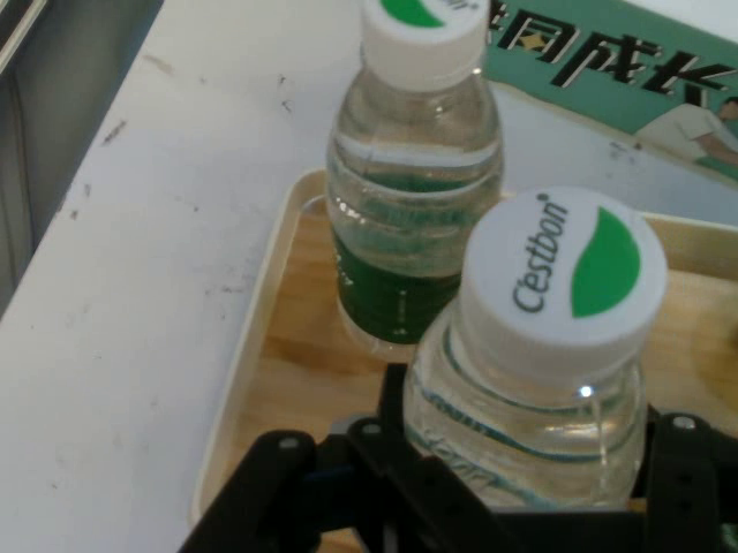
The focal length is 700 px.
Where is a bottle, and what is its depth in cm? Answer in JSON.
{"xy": [416, 146], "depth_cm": 19.6}
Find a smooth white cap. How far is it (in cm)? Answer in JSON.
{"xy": [423, 45], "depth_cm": 17.0}
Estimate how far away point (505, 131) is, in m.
0.397
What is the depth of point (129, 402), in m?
0.329
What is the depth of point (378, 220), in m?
0.218
